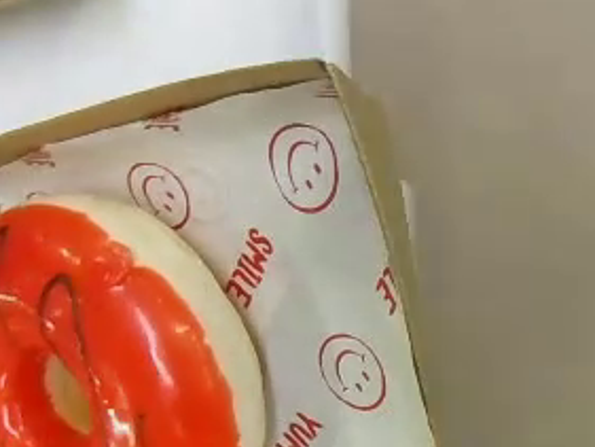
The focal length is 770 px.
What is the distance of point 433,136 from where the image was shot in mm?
232

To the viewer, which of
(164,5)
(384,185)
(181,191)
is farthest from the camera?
(164,5)

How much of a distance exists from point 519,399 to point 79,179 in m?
0.16

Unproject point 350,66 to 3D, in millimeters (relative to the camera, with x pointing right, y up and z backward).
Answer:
(15, 47, -225)

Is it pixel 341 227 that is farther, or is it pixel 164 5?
pixel 164 5

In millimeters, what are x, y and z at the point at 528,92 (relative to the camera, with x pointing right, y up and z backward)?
(69, 41, -225)

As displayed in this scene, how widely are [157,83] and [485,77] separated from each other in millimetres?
100

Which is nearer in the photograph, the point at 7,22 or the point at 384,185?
the point at 384,185

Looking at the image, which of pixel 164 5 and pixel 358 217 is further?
pixel 164 5

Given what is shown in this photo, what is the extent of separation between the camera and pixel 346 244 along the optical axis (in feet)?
0.48

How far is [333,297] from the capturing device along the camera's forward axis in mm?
152

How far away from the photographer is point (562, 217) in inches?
9.06

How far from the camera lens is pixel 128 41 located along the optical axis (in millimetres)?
234

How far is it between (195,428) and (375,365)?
0.04 m

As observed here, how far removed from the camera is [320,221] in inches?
5.88

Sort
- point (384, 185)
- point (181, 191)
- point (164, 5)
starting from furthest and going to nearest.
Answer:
point (164, 5) → point (181, 191) → point (384, 185)

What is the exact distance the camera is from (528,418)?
0.24 m

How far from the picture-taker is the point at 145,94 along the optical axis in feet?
0.52

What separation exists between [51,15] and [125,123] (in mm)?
95

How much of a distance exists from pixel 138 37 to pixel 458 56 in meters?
0.10

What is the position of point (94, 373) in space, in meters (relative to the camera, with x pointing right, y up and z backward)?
(-0.042, -0.030, -0.152)

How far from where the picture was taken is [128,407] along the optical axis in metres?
0.15

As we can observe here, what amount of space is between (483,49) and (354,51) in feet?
0.13
